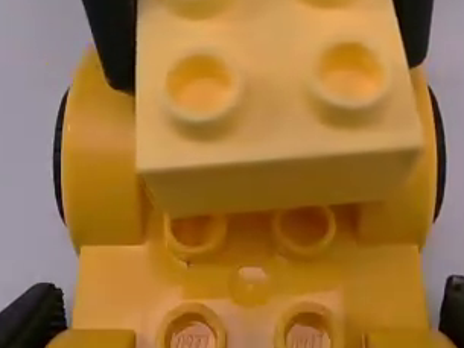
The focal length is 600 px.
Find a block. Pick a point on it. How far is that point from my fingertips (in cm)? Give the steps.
Where the fingertips would meet: at (249, 315), depth ≈ 9.5 cm
Block: at (276, 104), depth ≈ 7.0 cm
Ahead = object depth - fingertip depth = 7.0 - 9.5 = -2.5 cm
Right of the fingertips ≈ 0.3 cm
Down from the fingertips ≈ -3.4 cm
Total distance = √(ahead² + right² + down²) = √((-2.5)² + 0.3² + (-3.4)²) = 4.2 cm
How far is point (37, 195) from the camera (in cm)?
11.8
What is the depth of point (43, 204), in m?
0.117
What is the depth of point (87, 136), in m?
0.085
